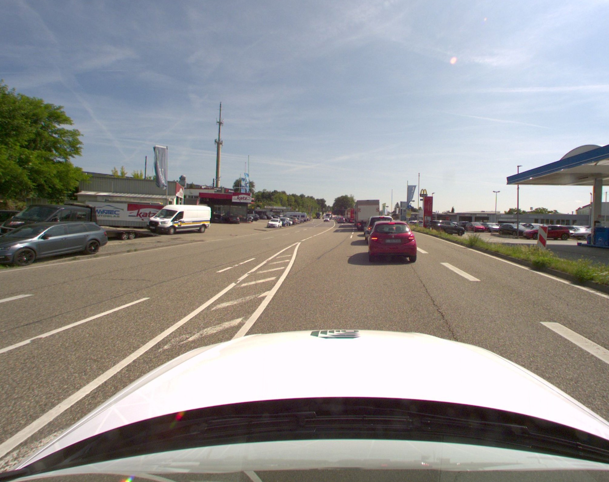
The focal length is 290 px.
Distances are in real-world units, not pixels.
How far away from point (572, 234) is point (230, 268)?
35.5m

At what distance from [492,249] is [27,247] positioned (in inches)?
725

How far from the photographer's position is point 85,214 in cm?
1792

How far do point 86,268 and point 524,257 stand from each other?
48.1 feet

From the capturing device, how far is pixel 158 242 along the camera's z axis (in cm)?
2013

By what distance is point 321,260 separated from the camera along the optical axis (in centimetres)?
1132

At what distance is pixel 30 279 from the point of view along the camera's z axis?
888cm

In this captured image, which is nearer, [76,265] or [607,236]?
[76,265]

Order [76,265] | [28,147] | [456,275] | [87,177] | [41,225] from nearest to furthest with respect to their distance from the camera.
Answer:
[456,275]
[76,265]
[41,225]
[28,147]
[87,177]

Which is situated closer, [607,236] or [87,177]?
[607,236]

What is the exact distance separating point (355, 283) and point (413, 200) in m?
38.3

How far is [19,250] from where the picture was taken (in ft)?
38.3

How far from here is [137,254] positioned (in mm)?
15034

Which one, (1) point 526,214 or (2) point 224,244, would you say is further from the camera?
(1) point 526,214

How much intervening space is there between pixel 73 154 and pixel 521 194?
46.0 m

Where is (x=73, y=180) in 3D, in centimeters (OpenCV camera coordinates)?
(-2155, -575, 2956)

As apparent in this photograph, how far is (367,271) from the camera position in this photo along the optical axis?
866cm

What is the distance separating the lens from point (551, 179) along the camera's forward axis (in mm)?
21733

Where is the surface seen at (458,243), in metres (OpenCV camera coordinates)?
(9.34, 0.17, 17.03)

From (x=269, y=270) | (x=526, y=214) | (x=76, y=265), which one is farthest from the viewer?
(x=526, y=214)

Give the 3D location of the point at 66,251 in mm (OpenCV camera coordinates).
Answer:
(-9808, 379, 13308)

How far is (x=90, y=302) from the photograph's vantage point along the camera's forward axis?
20.6 ft

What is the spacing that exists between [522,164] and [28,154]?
151 ft
